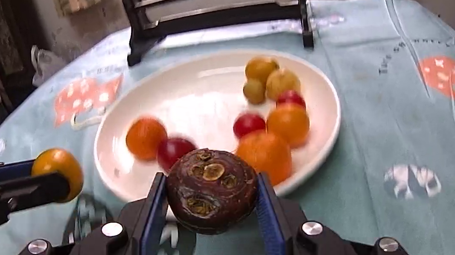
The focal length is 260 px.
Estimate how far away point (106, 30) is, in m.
1.308
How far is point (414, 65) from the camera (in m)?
0.264
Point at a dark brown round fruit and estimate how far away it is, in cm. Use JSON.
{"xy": [211, 191], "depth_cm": 10.9}
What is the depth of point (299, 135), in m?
0.218
